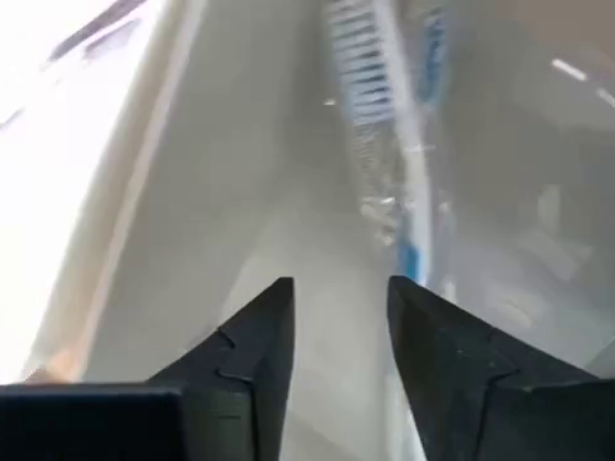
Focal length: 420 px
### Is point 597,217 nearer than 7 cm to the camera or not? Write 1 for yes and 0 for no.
0

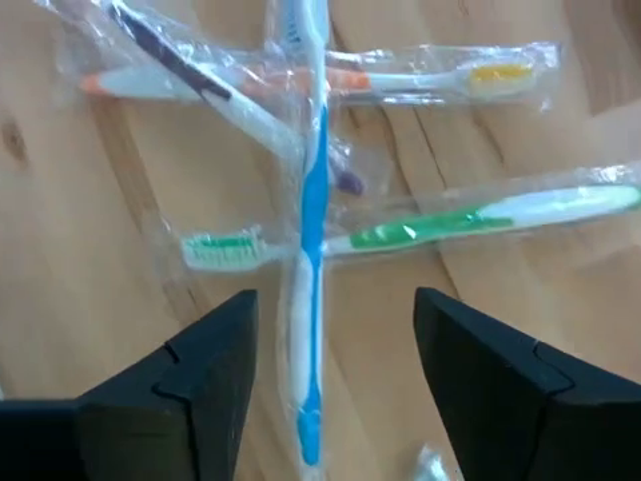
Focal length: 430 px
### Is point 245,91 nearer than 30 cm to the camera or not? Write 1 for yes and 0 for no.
1

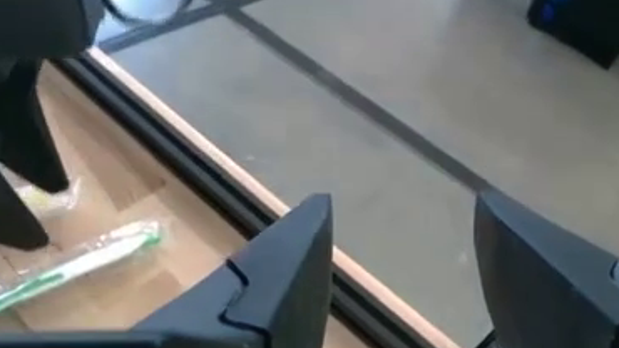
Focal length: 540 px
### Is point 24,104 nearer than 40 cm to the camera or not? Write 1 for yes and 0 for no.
1

